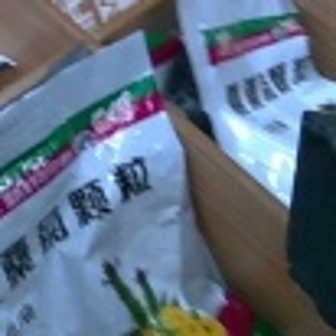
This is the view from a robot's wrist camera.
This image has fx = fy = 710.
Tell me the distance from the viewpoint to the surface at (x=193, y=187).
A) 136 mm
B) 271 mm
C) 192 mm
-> A)
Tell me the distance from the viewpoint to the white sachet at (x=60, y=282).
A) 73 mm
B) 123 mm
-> B)
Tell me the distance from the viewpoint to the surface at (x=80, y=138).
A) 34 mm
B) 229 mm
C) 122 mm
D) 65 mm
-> C)
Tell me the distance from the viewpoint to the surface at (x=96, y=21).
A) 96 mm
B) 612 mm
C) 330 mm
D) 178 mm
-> D)
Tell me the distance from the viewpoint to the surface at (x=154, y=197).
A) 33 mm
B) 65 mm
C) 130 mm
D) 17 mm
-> C)
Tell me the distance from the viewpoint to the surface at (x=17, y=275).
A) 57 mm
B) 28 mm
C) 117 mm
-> C)
